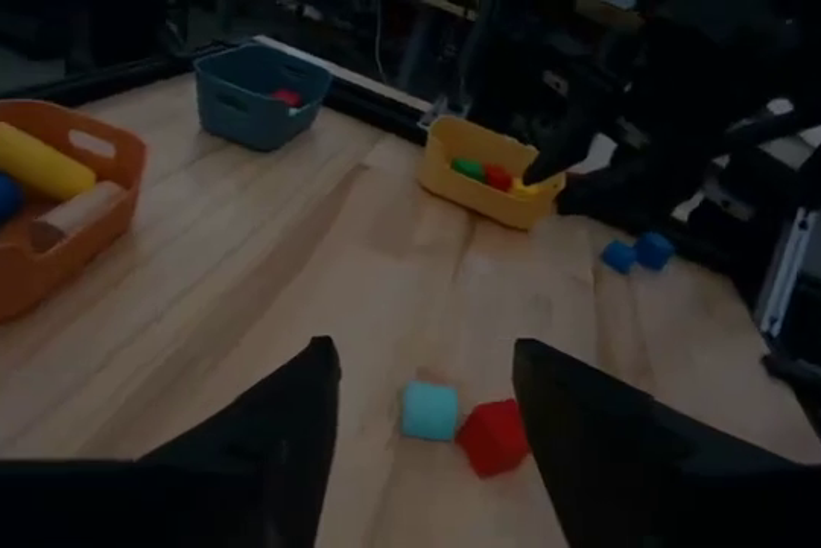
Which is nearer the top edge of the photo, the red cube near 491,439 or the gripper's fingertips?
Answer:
The gripper's fingertips are closer to the top edge than the red cube near 491,439.
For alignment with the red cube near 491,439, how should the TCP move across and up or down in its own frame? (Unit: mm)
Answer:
You'd move 45 mm right and 116 mm down.
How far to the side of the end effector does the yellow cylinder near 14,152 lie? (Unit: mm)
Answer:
245 mm left, more or less.
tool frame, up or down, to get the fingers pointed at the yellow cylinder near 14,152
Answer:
It's up.
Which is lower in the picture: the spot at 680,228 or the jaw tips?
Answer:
In the picture, the jaw tips appear lower than the spot at 680,228.
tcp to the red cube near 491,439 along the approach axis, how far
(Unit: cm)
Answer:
About 12.3 cm, forward only.
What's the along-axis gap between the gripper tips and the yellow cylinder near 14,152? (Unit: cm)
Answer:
Estimated 21.7 cm.
